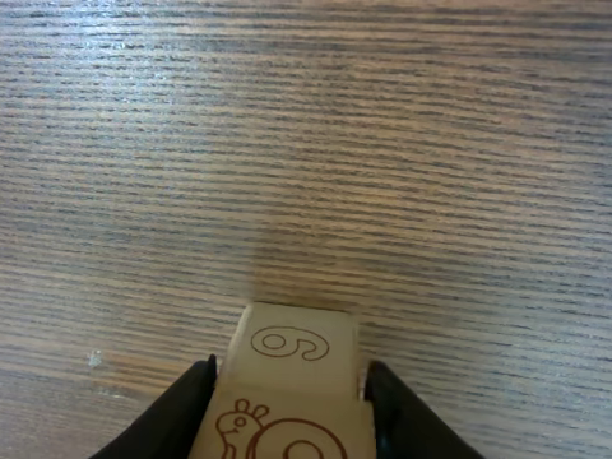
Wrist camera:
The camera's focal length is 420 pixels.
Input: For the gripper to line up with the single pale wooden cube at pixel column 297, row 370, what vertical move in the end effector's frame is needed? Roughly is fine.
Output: up by 1 centimetre
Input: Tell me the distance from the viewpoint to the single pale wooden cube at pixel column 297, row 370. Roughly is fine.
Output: roughly 8 centimetres
